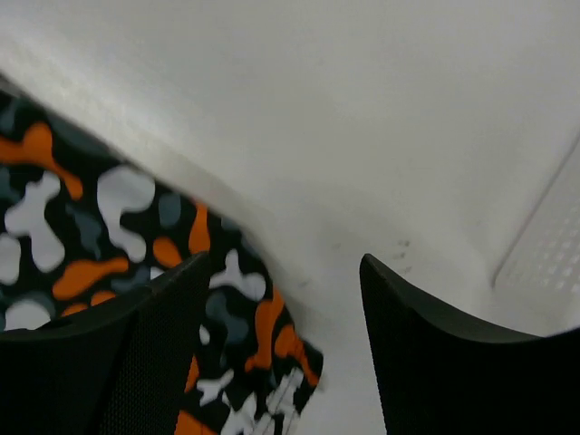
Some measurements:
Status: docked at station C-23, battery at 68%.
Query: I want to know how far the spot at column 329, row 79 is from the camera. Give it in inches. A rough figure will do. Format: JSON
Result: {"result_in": 10}
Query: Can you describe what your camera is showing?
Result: Two dark gripper fingers are over a pale surface, with a black, orange, white and grey patterned cloth on the left and part of a pale, perforated object at the right edge.
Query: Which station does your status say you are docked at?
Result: Station C-23.
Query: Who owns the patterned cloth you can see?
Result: I can't tell from the photo who owns it.
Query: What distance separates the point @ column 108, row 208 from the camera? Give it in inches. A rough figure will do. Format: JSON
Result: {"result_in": 9}
